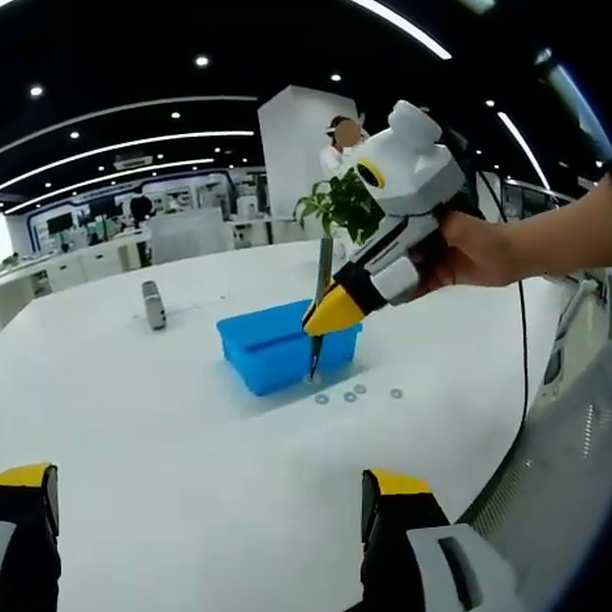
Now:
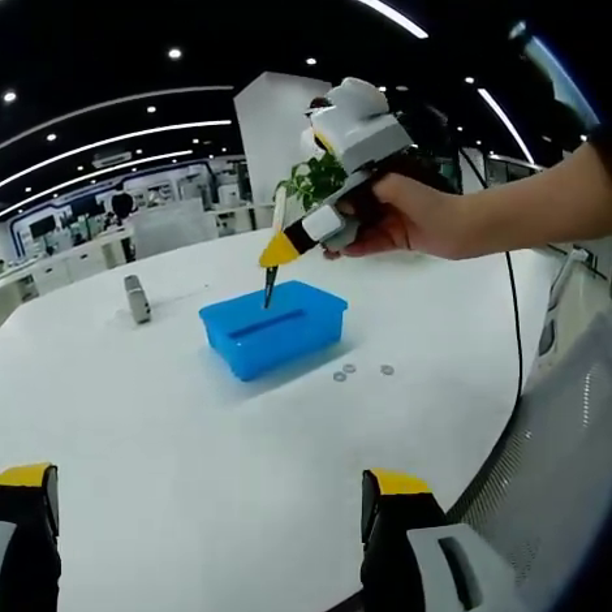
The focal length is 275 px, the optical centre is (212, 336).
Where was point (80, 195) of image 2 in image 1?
[99, 195]
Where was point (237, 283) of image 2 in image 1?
[253, 296]
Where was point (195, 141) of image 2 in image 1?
[217, 150]
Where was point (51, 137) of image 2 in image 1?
[74, 135]
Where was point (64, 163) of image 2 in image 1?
[85, 162]
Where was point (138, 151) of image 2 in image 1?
[159, 156]
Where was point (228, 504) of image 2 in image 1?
[235, 515]
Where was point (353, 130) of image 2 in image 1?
moved
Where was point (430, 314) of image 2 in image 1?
[441, 340]
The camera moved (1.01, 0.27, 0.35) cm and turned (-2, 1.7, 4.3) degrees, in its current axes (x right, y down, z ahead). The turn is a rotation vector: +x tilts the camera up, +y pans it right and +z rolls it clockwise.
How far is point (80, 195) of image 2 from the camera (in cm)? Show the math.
Same point in image 1: (99, 195)
Lens distortion: too large to triangulate
Depth ≈ 446.9 cm
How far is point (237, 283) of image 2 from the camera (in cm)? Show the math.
Same point in image 1: (253, 296)
Lens distortion: small
Corrected for the turn = (253, 296) rotated by (2, -1.7, -4.3) degrees = (241, 284)
Shift in x = 241 − 237 = 4 px, too small to triangulate
Depth ≈ 60.9 cm
